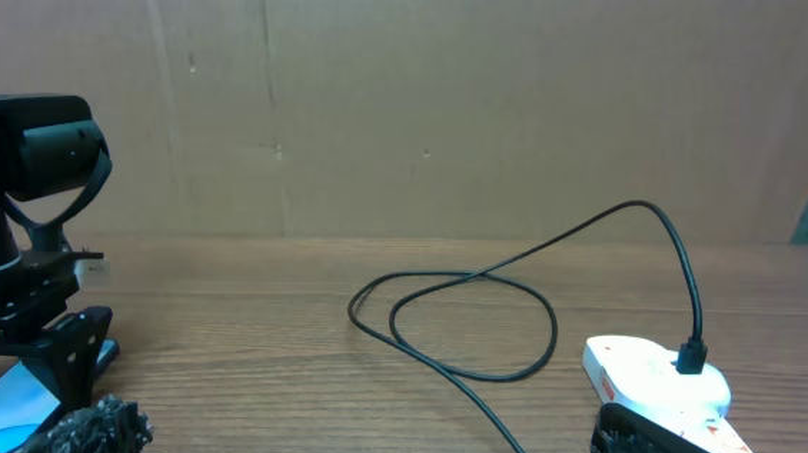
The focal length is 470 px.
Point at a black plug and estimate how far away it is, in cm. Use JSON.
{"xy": [692, 355], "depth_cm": 29.2}
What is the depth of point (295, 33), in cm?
52.6
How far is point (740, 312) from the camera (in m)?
0.450
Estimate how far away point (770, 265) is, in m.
0.537
